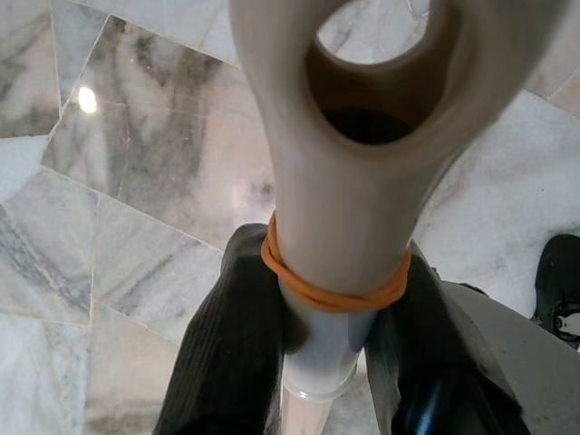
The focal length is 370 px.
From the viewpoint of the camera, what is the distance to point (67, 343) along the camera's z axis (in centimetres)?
79.2

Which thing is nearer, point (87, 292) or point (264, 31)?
point (264, 31)

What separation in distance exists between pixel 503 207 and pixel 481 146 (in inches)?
4.30

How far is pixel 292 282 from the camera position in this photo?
6.2cm

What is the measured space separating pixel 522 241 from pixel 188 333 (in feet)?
2.23

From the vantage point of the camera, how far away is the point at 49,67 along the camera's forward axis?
73.6 cm

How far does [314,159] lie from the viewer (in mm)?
68

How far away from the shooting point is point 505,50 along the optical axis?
6.2 cm

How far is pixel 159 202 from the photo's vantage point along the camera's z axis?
0.72 meters

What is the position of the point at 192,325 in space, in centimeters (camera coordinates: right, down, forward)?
(-1.9, 2.0, 6.9)

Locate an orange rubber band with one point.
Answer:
[337,302]

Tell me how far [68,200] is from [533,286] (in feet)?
2.91

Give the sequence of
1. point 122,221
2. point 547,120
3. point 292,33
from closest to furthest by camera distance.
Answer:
point 292,33
point 547,120
point 122,221

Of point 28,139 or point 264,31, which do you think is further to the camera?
point 28,139

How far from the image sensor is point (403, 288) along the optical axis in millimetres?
67

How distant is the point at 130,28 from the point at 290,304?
796 mm

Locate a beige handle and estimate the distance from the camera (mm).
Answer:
[362, 180], 68 mm

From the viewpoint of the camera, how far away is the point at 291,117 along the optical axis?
0.07 metres

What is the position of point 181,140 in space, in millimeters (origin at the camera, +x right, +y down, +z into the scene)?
(-211, -146, 700)
